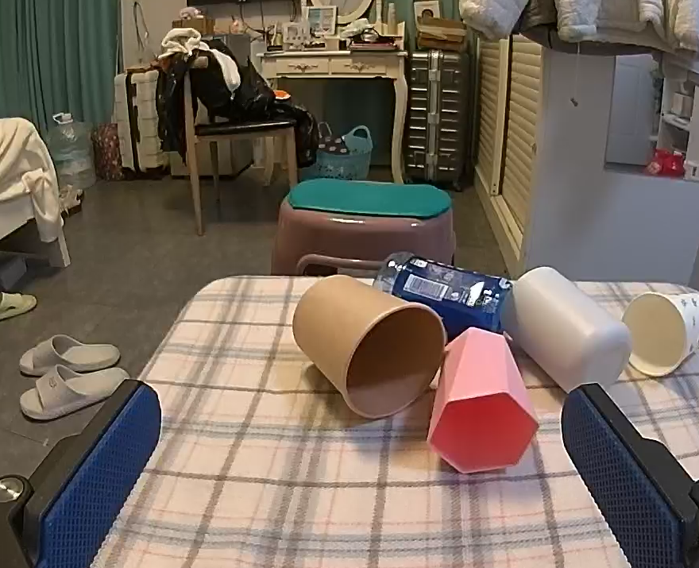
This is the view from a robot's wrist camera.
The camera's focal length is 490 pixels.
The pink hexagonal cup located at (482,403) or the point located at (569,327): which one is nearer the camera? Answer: pink hexagonal cup
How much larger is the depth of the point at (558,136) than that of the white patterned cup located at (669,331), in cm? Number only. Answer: 84.2
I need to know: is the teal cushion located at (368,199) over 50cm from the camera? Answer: yep
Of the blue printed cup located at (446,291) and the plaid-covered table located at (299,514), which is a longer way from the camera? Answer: blue printed cup
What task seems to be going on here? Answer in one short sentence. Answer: The gripper seems to be about to pick up or tidy the containers lying on the plaid cloth.
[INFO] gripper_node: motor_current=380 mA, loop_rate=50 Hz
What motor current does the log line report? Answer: The log line reports a motor current of 380 mA.
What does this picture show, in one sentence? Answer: A gripper reaches over a plaid-covered surface holding several cups and containers lying on their sides, with a cluttered room behind it.
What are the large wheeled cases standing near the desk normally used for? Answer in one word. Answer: Travel
